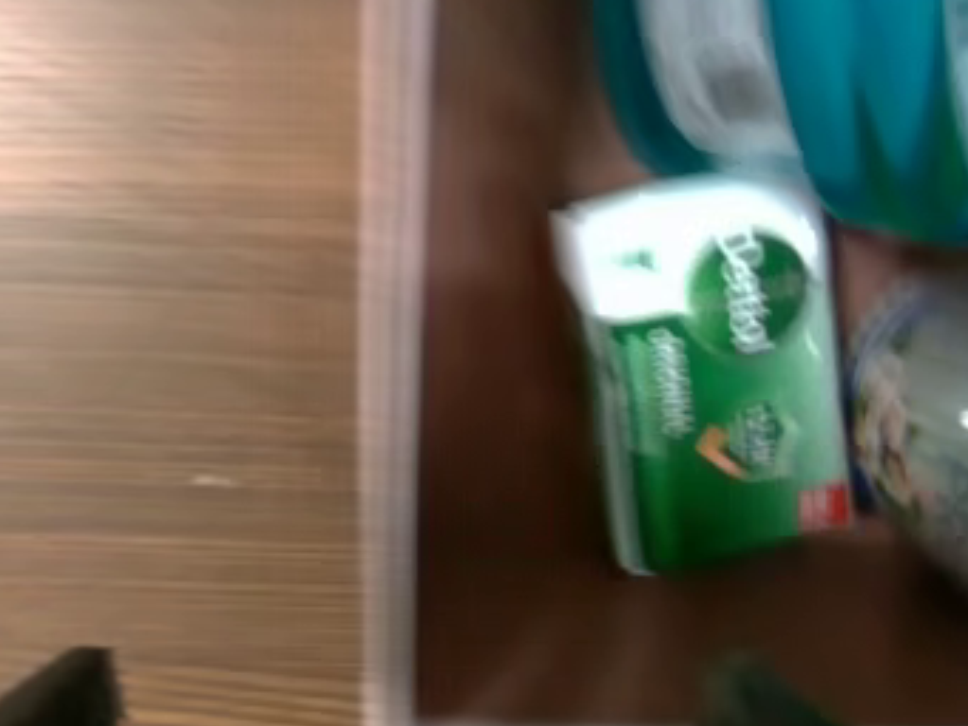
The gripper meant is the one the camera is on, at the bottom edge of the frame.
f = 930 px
Prompt: Along the gripper's pointing direction, how far is the fingertip plane from the green packet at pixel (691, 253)? Answer in a sentence.
Response: The approach-axis offset between the TCP and the green packet is 4.7in.

Prompt: Find the gripper displacement, left-right and up-down in the camera view, that aligns it with the green packet. Answer in a sentence.
Response: For the TCP to aim directly at the green packet, the required in-plane correction is 2.4in to the right and 0.3in up.

